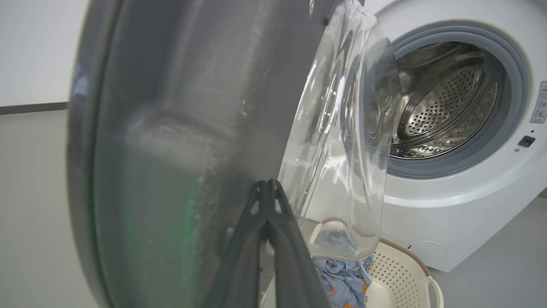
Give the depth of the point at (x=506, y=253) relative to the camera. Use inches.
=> Relative to the camera, the point at (x=506, y=253) sits at a depth of 27.4 inches.
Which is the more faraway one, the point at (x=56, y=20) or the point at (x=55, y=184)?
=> Ranking the point at (x=56, y=20) and the point at (x=55, y=184) by depth, the farther comes out as the point at (x=56, y=20).
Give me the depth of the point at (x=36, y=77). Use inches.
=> The camera is separated from the point at (x=36, y=77) by 38.4 inches.
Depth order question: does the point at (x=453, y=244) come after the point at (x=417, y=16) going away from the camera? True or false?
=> true
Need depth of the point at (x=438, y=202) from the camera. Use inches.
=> In this image, the depth of the point at (x=438, y=202) is roughly 19.5 inches.
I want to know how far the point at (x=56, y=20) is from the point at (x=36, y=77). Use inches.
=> Straight-line distance, the point at (x=56, y=20) to the point at (x=36, y=77): 11.9 inches.
